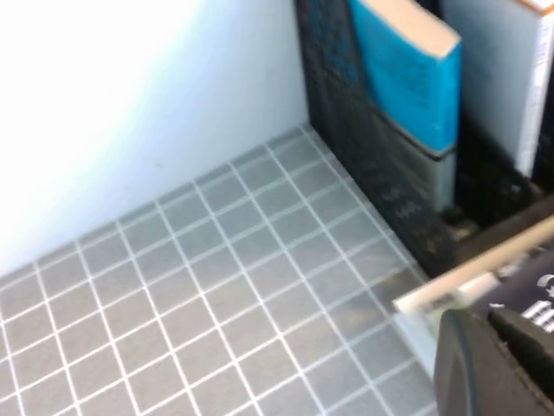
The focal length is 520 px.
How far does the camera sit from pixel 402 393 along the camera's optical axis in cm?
47.1

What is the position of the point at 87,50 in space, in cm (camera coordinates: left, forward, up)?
(17.1, 48.6, 15.1)

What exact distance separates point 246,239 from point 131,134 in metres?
0.171

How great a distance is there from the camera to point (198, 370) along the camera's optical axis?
51.4cm

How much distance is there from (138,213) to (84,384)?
0.208 meters

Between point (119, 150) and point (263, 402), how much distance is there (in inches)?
12.12

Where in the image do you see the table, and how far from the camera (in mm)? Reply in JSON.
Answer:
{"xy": [198, 286], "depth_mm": 570}

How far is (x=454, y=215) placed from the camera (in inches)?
21.85

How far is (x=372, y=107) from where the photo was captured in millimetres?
490

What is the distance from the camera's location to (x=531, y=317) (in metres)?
0.394

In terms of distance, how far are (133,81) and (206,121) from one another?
0.103m

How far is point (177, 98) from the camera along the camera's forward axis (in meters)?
0.567

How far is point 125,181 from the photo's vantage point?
612 mm

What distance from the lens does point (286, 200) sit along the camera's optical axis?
620 millimetres

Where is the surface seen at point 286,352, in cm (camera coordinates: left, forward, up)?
(-1.3, 51.2, -13.4)
